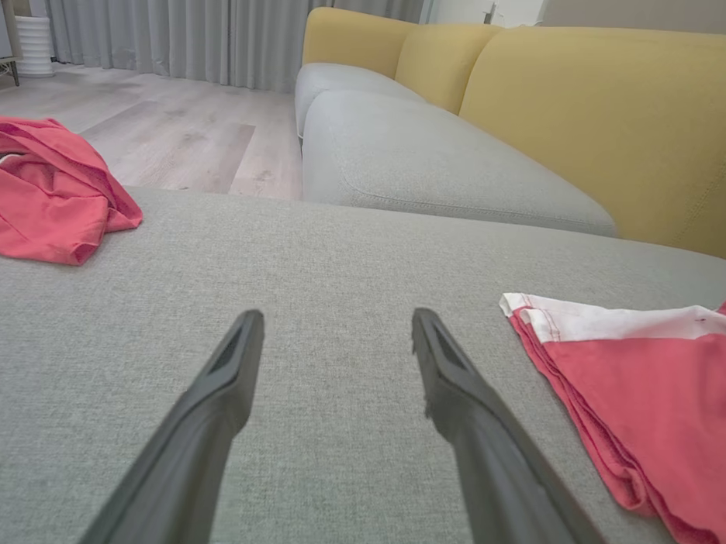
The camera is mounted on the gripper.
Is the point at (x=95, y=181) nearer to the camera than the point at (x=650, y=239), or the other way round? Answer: the point at (x=95, y=181)
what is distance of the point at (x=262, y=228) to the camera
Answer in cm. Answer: roughly 34.1 centimeters
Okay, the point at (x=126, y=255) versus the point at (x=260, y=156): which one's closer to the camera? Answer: the point at (x=126, y=255)
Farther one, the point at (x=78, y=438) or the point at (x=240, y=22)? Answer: the point at (x=240, y=22)
